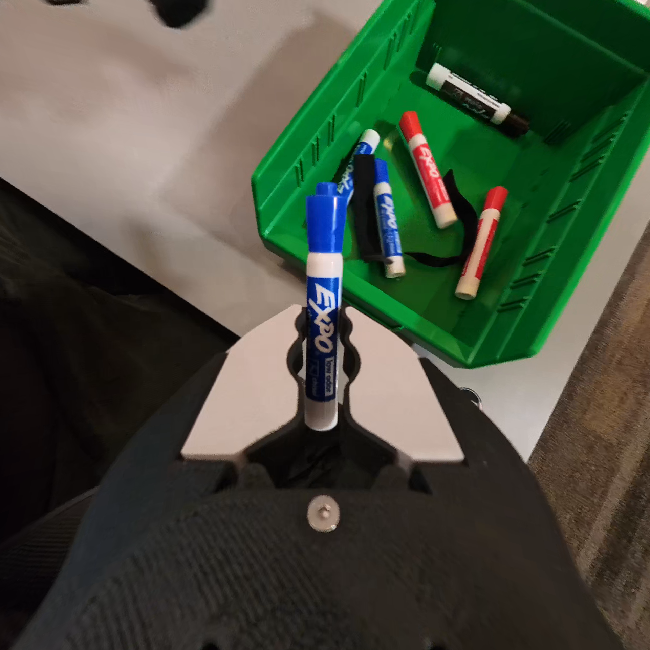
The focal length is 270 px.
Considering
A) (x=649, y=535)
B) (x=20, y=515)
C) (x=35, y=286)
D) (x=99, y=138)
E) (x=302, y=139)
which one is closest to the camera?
(x=302, y=139)

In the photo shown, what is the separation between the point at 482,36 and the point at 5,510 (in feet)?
1.989

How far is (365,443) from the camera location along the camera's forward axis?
0.070 metres

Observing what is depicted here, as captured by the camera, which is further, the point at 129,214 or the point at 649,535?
the point at 649,535

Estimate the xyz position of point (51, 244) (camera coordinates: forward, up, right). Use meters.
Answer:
(0.324, 0.096, -0.325)

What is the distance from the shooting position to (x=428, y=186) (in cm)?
27.1

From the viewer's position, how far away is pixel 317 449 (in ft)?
0.855

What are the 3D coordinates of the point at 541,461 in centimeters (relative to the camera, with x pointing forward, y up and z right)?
(95.0, -47.5, 75.3)

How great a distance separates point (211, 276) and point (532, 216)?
0.316 m

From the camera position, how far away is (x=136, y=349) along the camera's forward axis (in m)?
0.315

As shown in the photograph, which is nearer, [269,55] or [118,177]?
[118,177]

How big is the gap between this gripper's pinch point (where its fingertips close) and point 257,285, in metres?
0.145

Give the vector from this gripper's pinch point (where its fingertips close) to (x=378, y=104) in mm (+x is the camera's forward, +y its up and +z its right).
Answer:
(129, 215, 54)

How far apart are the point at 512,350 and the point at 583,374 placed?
1163mm

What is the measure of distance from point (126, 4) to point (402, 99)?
0.326 metres

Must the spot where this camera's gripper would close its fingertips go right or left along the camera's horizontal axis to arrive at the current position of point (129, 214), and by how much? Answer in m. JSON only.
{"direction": "left", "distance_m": 0.196}

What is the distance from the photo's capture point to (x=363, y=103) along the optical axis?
24.5 cm

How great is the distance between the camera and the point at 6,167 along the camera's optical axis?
274mm

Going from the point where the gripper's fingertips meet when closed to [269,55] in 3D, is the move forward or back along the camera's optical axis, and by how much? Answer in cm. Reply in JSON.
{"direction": "forward", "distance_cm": 15.9}

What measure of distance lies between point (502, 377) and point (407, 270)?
141 mm

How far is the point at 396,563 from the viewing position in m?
0.045

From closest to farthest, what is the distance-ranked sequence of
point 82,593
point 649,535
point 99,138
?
point 82,593, point 99,138, point 649,535

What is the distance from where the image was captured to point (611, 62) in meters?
0.232

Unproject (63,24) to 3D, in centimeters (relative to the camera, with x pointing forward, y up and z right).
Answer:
(29.8, 32.8, -28.6)

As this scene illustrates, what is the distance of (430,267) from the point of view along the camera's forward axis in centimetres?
27.8

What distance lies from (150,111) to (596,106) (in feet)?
1.459

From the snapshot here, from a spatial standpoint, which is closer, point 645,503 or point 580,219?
point 580,219
